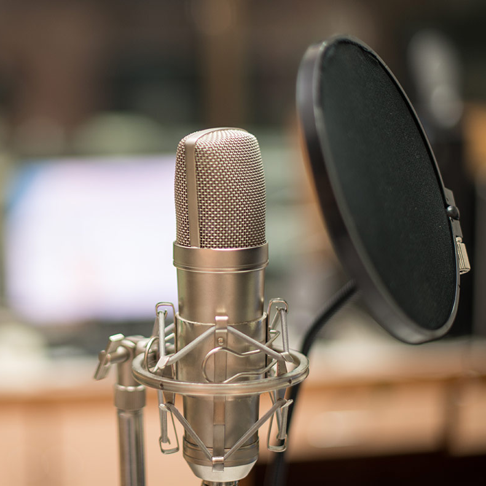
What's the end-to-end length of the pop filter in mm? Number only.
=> 173
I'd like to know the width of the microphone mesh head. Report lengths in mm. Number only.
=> 55
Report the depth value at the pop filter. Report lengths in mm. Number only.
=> 598
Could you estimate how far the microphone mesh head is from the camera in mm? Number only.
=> 671
